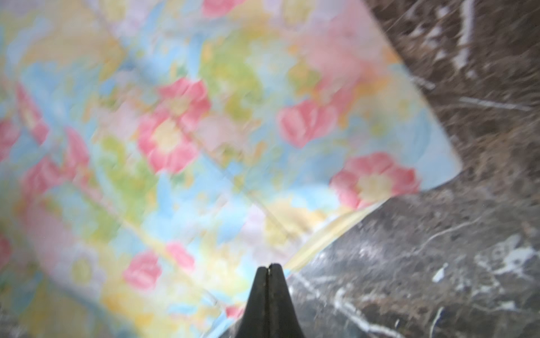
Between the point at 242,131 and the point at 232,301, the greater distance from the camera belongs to the point at 232,301.
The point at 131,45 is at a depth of 14.3 cm.
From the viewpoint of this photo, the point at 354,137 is 12.4 cm away.
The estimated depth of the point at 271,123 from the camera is 12.9 cm.
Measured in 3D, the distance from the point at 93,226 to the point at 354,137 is 21.3 cm.
